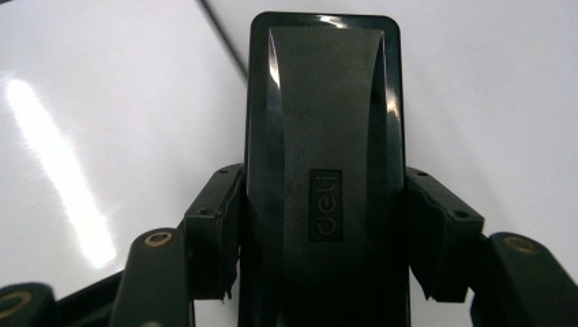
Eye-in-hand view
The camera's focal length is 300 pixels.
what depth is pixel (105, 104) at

about 4.4 inches

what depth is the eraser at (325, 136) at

about 3.1 inches

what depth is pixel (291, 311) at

about 2.9 inches

